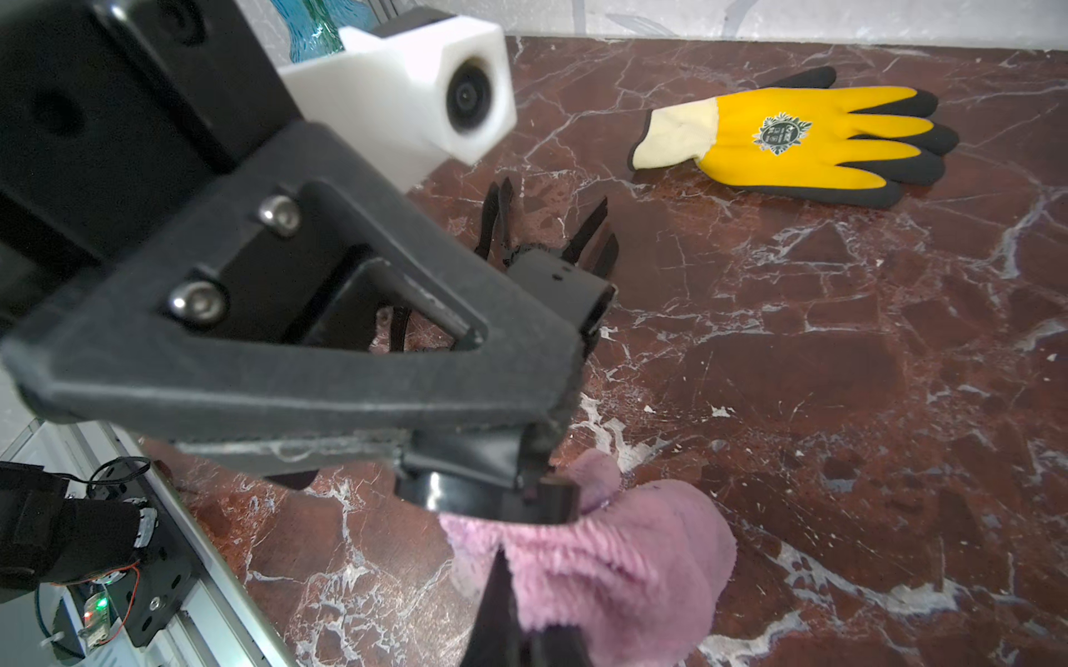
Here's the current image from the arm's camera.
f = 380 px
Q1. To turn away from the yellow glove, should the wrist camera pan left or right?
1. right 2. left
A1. 2.

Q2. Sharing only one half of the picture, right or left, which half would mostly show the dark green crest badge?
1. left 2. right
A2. 2.

